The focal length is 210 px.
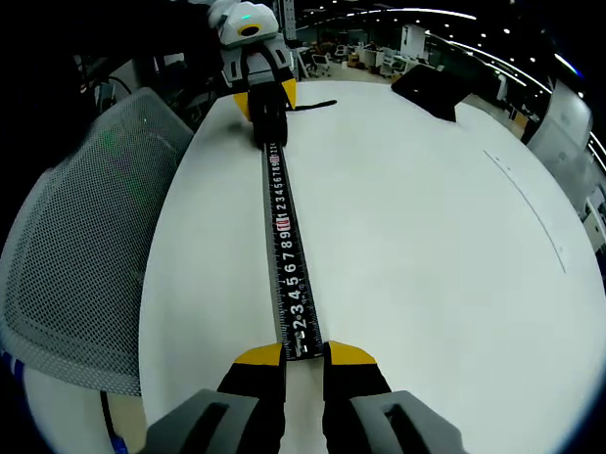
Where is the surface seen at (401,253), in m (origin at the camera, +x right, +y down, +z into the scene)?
(0.086, 0.022, 0.165)

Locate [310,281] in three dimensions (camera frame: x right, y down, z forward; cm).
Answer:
(0.6, 4.2, 15.5)

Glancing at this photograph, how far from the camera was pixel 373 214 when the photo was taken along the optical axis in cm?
19.1

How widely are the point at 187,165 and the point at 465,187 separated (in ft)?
1.306

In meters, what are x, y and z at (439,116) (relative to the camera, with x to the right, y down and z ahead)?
(0.310, -0.261, 0.354)

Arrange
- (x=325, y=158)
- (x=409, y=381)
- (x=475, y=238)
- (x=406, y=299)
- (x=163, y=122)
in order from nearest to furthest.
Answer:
(x=409, y=381) < (x=406, y=299) < (x=475, y=238) < (x=325, y=158) < (x=163, y=122)

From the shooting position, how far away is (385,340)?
0.124 metres

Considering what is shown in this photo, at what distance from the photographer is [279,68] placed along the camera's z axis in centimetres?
23.3

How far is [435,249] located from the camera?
16.5cm

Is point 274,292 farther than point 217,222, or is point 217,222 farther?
point 217,222

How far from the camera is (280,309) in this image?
0.125 meters

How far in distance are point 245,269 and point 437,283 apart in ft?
0.537

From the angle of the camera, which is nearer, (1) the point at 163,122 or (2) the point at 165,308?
(2) the point at 165,308

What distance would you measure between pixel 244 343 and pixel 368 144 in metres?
0.279

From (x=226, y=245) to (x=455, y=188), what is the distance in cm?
27.7

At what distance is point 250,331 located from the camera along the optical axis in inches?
5.24

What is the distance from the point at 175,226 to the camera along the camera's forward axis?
0.197m

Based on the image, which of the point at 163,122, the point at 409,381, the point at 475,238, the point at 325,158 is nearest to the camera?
the point at 409,381

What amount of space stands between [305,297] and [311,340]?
0.029 meters

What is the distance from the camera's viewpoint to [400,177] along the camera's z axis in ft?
0.732

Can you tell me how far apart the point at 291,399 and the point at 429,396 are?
0.337 feet

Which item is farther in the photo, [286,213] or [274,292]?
[286,213]

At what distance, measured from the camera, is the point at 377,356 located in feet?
0.385
